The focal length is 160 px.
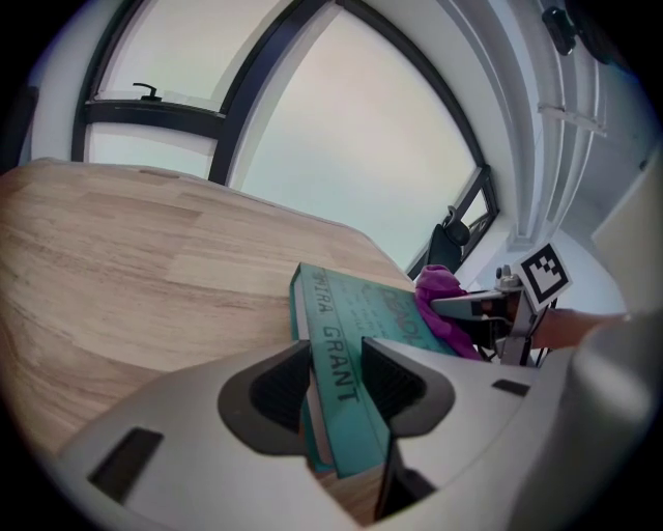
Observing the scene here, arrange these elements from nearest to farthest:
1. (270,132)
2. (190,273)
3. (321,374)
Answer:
(321,374) < (190,273) < (270,132)

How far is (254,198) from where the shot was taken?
1.168 ft

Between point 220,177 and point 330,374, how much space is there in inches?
29.49

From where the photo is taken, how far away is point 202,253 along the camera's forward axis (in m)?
0.15

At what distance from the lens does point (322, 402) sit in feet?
0.28

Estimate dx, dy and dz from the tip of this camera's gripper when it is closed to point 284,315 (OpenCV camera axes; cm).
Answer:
(-5.2, -0.4, 3.3)

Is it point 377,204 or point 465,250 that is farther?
point 465,250

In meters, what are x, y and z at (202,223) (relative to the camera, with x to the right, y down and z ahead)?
(-0.187, -0.060, 0.188)

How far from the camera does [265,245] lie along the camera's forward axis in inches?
8.82

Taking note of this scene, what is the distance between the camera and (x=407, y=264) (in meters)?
1.45

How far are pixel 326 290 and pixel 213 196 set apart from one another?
312 millimetres

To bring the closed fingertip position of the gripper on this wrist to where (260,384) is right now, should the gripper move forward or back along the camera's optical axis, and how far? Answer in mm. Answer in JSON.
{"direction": "back", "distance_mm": 52}

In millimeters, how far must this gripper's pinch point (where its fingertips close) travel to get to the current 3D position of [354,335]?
25

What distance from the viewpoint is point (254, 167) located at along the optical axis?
620 mm

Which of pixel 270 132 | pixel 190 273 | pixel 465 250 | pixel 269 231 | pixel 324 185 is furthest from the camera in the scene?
pixel 465 250

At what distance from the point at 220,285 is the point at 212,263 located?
0.03 meters

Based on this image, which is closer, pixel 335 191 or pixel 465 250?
pixel 335 191

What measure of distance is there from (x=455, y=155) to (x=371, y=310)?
137.9 centimetres

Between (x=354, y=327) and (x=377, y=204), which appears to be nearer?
(x=354, y=327)

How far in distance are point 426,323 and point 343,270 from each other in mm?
157

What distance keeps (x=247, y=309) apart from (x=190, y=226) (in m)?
0.15

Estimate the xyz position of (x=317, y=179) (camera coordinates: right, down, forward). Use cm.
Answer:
(-6.5, -43.7, 74.8)

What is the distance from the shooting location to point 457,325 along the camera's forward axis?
17.2 centimetres

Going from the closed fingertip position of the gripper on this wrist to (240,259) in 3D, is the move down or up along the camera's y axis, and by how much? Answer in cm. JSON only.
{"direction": "up", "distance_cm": 5.9}

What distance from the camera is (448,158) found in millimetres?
823

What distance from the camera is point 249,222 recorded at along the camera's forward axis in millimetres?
255

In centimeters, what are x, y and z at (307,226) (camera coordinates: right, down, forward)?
(-5.5, -9.1, 36.7)
